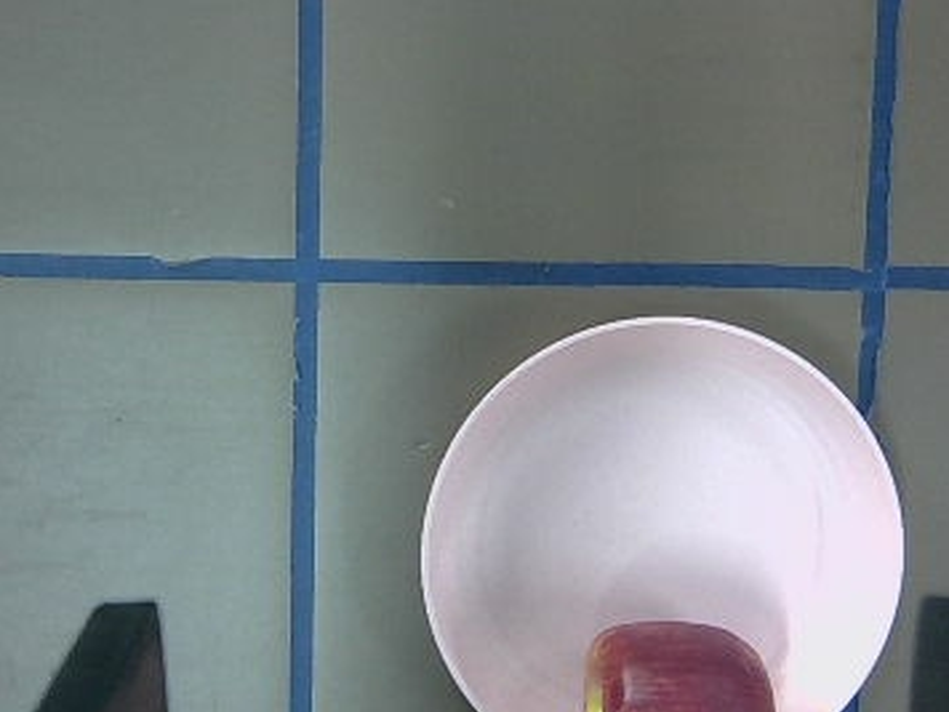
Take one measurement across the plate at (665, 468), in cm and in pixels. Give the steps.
Real size ~ 19.6 cm
Edge pixels: (423, 569), (900, 517)
Size in the image = sqrt((900 - 423)**2 + (569 - 517)**2) = 480 px
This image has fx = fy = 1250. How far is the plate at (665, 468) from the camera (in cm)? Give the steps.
Depth = focal length * real size / size in the image = 1250 * 19.6 / 480 = 51.0 cm
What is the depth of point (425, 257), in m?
0.522
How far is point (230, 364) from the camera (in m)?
0.524
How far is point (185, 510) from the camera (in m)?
0.530
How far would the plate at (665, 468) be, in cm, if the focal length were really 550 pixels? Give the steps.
Depth = focal length * real size / size in the image = 550 * 19.6 / 480 = 22.5 cm
